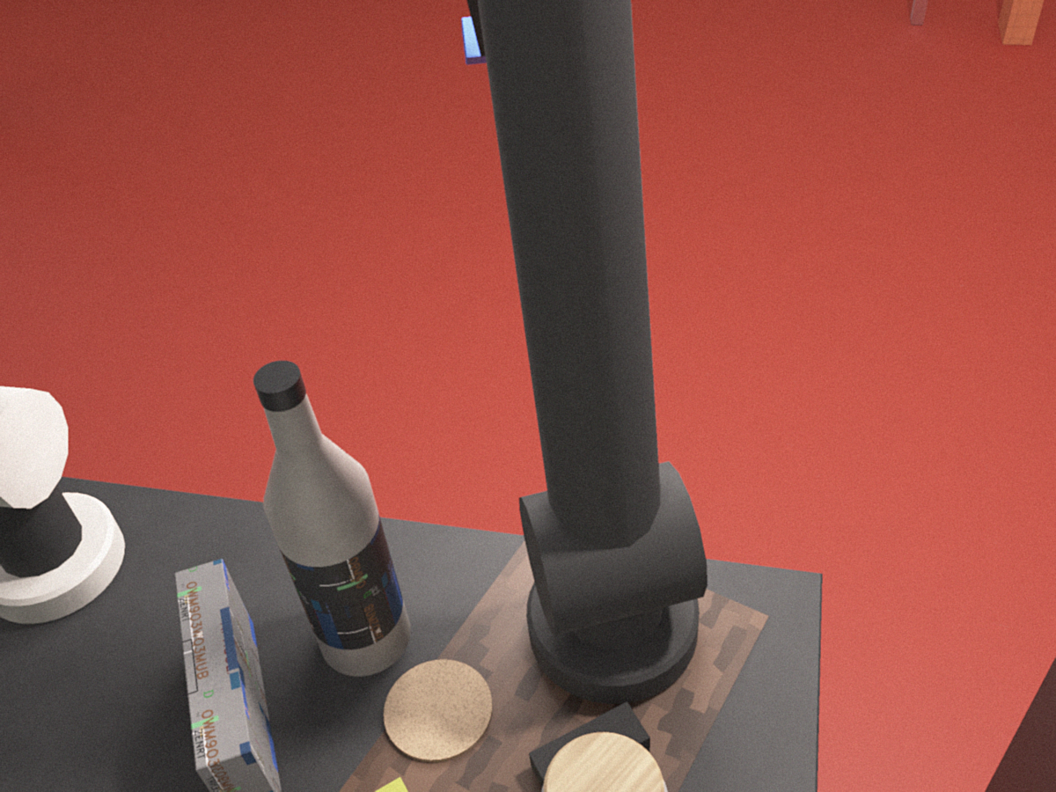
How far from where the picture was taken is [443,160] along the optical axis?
2628 mm

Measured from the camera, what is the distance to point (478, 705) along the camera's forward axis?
0.810 metres

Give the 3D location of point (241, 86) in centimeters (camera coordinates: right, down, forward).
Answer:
(-82.5, -89.1, 299.3)

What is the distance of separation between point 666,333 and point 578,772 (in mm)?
1548

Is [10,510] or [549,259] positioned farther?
[10,510]

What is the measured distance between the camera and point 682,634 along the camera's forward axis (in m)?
0.806

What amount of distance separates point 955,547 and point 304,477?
1311 millimetres

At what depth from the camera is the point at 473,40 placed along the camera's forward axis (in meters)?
0.824

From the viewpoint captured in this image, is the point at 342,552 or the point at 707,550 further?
the point at 707,550

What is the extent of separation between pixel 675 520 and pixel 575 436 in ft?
0.373

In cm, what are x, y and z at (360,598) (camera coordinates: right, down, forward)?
(-12.5, 15.1, 77.3)

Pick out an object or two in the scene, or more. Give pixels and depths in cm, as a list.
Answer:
- box (224, 684): 73.9 cm

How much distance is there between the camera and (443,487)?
1856 mm

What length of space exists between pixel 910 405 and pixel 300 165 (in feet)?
5.279

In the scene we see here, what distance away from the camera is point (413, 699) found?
818 mm

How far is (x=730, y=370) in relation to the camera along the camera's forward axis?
2011mm

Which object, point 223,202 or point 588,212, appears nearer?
point 588,212

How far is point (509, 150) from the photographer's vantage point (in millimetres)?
574
